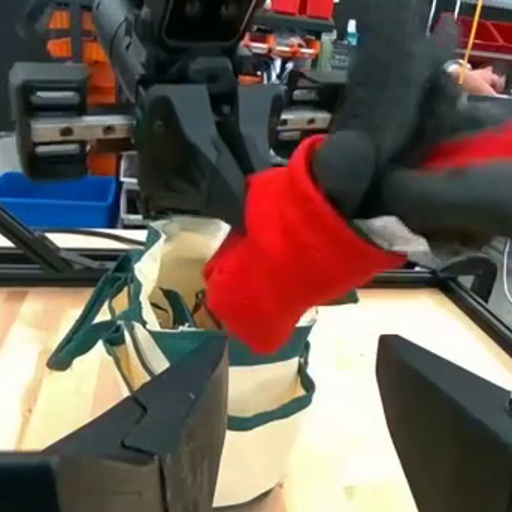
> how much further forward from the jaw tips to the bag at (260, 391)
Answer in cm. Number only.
12.3
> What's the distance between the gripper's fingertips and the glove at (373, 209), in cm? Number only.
7.4
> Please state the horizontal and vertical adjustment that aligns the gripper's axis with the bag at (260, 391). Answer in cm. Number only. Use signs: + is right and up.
[-0.8, -9.5]
